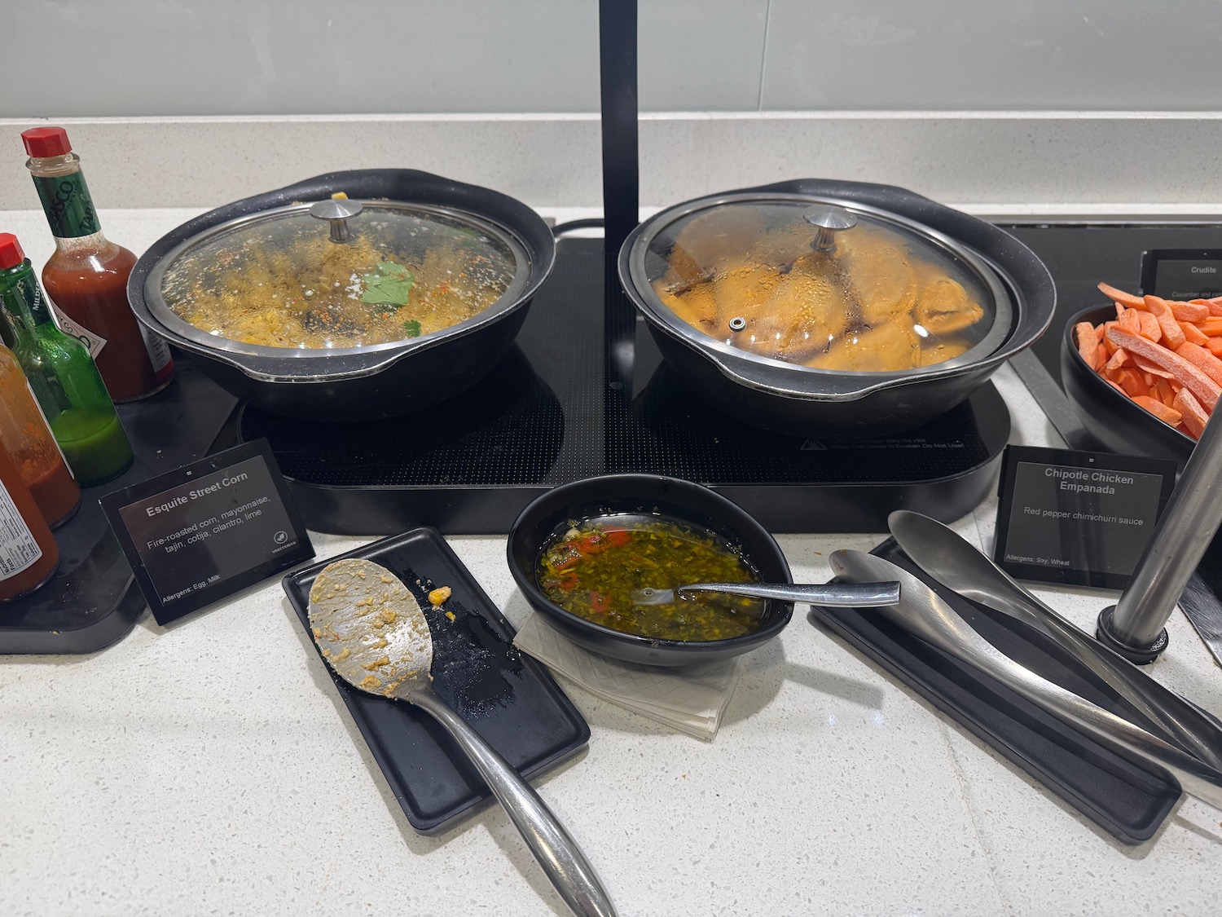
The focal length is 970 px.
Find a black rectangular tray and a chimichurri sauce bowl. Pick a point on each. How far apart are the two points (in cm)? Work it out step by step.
Black rectangular tray: pixel (1012, 711), depth: about 52.0 cm
Chimichurri sauce bowl: pixel (621, 557), depth: about 55.7 cm
Difference in the image plane: about 22.5 cm
Depth difference = 55.7 - 52.0 = 3.7 cm
Distance = sqrt(difference in the image plane^2 + depth difference^2) = sqrt(22.5^2 + 3.7^2) = 22.8 cm
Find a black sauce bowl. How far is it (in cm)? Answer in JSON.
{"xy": [667, 506], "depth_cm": 58.2}
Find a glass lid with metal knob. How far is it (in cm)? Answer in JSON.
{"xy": [336, 275], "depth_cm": 64.0}
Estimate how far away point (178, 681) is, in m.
0.551
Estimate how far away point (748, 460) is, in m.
0.637
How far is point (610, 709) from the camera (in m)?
0.537
